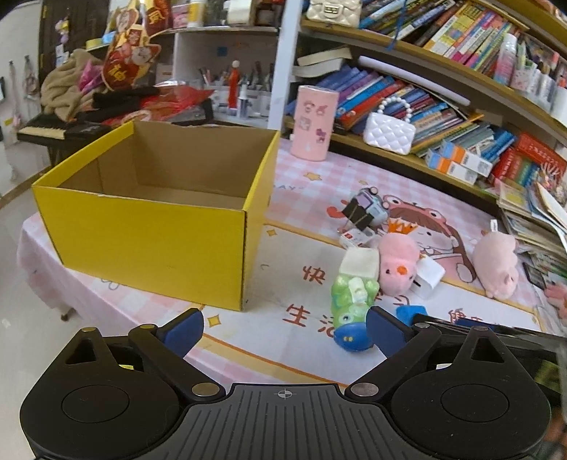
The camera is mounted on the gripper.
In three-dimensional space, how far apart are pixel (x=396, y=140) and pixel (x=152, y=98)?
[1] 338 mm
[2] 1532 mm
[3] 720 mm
3
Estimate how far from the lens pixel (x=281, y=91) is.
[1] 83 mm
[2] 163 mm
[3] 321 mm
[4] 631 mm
4
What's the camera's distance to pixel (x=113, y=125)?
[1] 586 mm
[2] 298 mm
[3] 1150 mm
1
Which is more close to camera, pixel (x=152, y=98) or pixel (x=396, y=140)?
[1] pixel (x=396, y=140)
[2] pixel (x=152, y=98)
1
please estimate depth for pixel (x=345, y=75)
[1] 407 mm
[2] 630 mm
2
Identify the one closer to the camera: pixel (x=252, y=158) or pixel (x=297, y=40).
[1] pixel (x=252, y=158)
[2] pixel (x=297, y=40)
1
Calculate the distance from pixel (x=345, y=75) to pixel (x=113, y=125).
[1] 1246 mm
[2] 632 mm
2
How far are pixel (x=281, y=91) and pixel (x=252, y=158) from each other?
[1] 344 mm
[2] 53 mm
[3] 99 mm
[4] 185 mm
1
